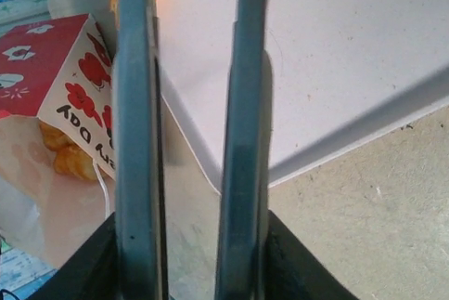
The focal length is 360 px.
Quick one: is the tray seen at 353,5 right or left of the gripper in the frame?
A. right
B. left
A
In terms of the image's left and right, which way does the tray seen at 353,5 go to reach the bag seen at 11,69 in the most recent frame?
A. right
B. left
B
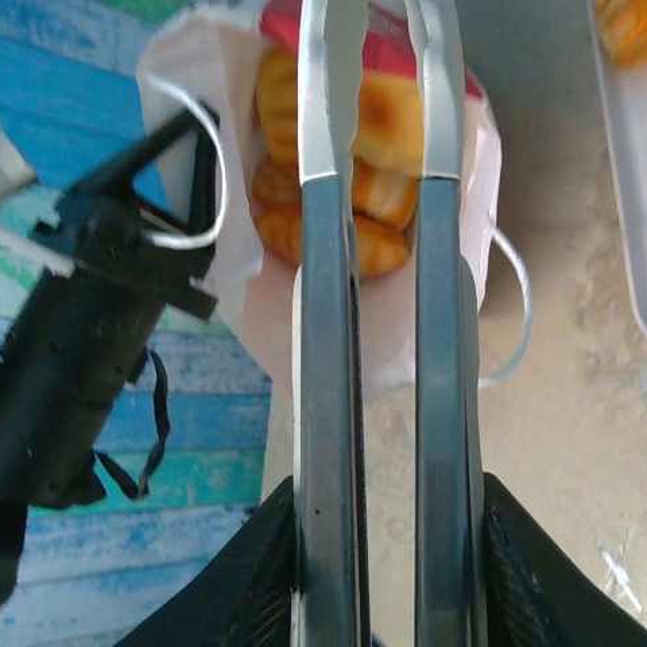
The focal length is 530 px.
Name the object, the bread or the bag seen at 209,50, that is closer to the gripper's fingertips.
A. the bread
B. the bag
B
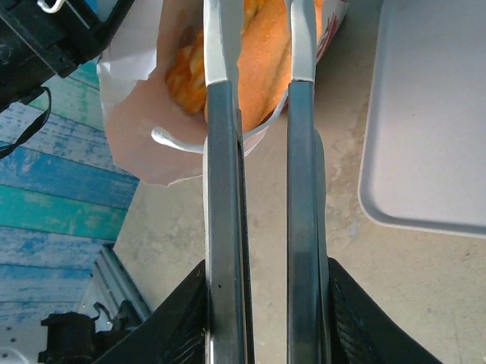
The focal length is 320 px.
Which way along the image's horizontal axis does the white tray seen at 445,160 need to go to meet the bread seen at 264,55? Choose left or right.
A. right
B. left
B
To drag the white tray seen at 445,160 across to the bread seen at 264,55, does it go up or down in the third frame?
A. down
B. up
B
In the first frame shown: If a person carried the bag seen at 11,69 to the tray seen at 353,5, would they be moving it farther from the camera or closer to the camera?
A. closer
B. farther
A
